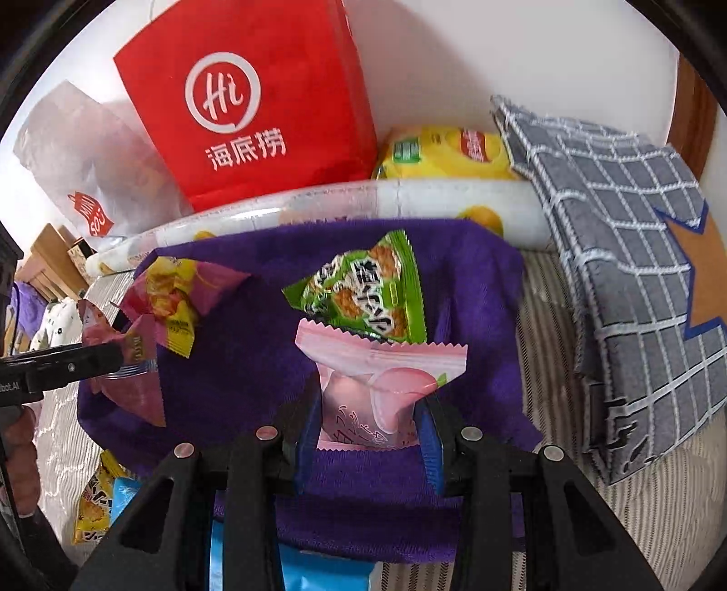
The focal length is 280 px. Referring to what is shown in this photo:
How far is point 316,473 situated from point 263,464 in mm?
87

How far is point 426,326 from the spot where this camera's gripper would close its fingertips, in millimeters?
59

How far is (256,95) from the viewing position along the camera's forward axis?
16.7 centimetres

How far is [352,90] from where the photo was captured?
174mm

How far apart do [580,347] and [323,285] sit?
15.8cm

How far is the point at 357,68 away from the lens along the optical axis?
0.19m

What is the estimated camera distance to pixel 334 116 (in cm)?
18.3

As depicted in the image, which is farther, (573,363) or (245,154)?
(245,154)

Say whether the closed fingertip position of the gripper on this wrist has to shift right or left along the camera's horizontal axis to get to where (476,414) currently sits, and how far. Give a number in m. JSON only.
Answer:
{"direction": "right", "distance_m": 0.050}

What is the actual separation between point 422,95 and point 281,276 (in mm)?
254

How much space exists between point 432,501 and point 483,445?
7.4cm

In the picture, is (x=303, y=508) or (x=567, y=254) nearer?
(x=303, y=508)

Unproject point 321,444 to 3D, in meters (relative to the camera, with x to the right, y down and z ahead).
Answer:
(-0.022, 0.063, 0.118)

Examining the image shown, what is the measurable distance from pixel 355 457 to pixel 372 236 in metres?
0.15

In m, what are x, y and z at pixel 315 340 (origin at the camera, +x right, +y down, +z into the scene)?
(-0.022, 0.013, 0.115)

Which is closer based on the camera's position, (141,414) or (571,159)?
(141,414)

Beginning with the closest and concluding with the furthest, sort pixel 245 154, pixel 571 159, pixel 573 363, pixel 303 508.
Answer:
1. pixel 303 508
2. pixel 573 363
3. pixel 571 159
4. pixel 245 154

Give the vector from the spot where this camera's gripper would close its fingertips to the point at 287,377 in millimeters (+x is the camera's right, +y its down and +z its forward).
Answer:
(-53, 8, 42)

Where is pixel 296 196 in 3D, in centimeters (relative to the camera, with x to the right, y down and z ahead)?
(-5.9, -9.1, 21.0)

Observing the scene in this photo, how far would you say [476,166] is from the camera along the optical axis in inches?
9.01

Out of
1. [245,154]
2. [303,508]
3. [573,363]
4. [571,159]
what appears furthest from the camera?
[245,154]

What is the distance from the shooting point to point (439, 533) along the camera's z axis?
0.10m

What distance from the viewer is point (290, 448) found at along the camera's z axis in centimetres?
7.1

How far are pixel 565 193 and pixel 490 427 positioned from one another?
0.464 feet

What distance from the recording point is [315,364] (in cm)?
17.3

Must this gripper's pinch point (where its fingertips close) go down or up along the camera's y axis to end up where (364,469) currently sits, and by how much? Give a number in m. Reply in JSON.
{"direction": "down", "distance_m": 0.050}

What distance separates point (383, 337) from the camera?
6.43 inches
